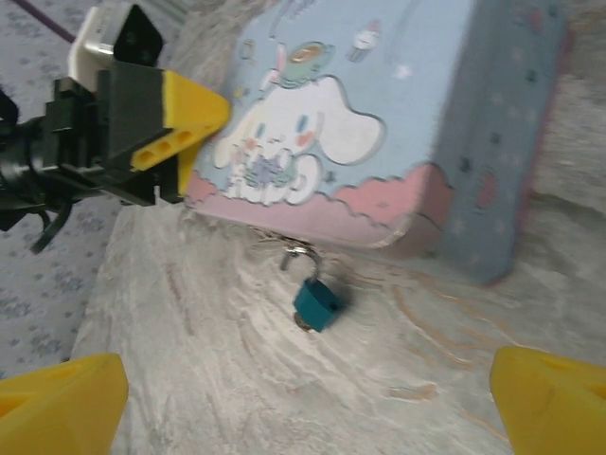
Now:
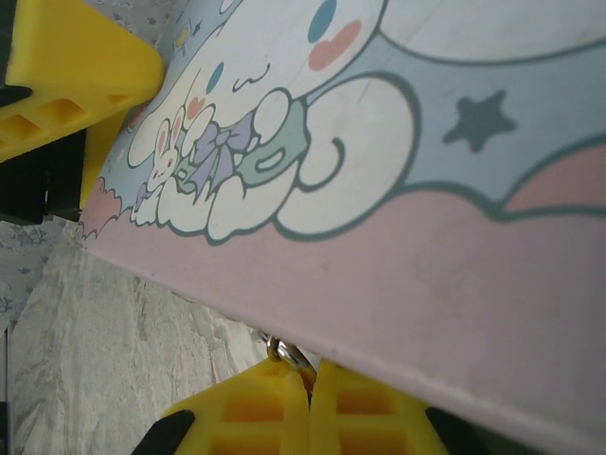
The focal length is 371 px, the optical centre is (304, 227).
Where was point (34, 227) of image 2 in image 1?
[72, 277]
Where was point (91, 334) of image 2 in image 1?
[147, 344]
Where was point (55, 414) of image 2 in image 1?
[129, 407]
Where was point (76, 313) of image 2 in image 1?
[129, 334]
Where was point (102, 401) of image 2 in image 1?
[168, 383]
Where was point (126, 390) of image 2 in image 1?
[185, 370]
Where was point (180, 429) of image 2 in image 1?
on the gripper
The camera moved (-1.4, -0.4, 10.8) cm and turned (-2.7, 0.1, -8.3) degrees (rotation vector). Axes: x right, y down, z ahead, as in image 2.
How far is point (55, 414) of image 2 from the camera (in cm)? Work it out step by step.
In image 1: (129, 407)
Lens distortion: small
With the camera's turn undone = (129, 407) rotated by (2.7, -0.1, 8.3) degrees = (109, 360)
Parallax in x = 109 - 55 = 54 px
Pixels from centre = 109 - 304 = -195 px
Depth = (focal length * move right - pixels from centre * move ahead) / parallax = (371 * (-1.4) - (-195) * 10.8) / 54 = (-519.4 - (-2106)) / 54 = 1586.6 / 54 = 29.4 cm
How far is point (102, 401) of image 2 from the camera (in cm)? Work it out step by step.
In image 1: (168, 383)
Lens distortion: small
With the camera's turn undone = (168, 383) rotated by (2.7, -0.1, 8.3) degrees = (150, 342)
Parallax in y = 342 - 401 = -59 px
Pixels from centre = 342 - 227 = 115 px
Depth = (focal length * move down - pixels from centre * move ahead) / parallax = (371 * (-0.4) - 115 * 10.8) / (-59) = (-148.4 - 1242) / (-59) = -1390.4 / (-59) = 23.6 cm
